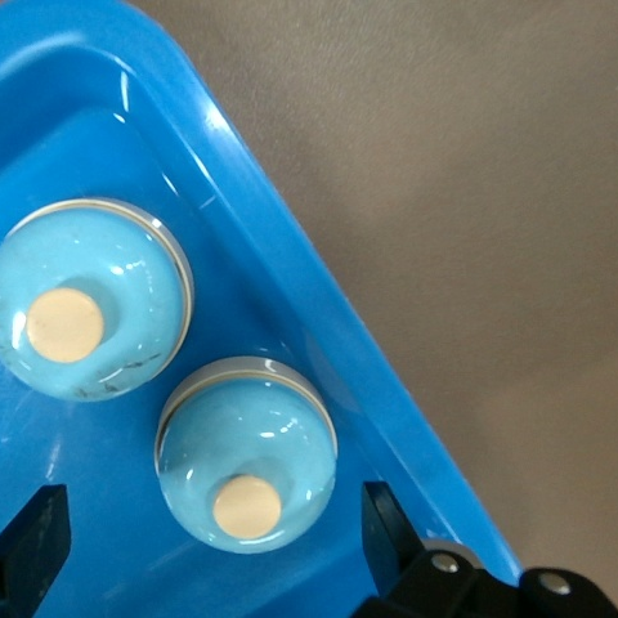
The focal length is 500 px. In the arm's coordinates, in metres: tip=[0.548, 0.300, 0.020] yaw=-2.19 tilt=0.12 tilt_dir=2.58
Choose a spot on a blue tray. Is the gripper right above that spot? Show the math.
Blue tray: at (59, 99)
Spot straight below the gripper: (215, 492)
Error right in the picture ≈ -0.041 m
Error up in the picture ≈ 0.122 m
Picture right, in the arm's axes = (cos(yaw), sin(yaw)) = (cos(-2.19), sin(-2.19)) = (-0.580, -0.814)
Picture up, in the arm's axes = (-sin(yaw), cos(yaw)) = (0.814, -0.580)
Move = error right * picture right + error up * picture up = -0.041 * (-0.580, -0.814) + 0.122 * (0.814, -0.580) = (0.123, -0.037) m
Goal = tip + move = (0.548, 0.300) + (0.123, -0.037) = (0.671, 0.263) m
Distance to move = sqrt(0.123^2 + (-0.037)^2) = 0.128 m
Lined up (within 0.02 m)? 0.128 >= 0.02, so no
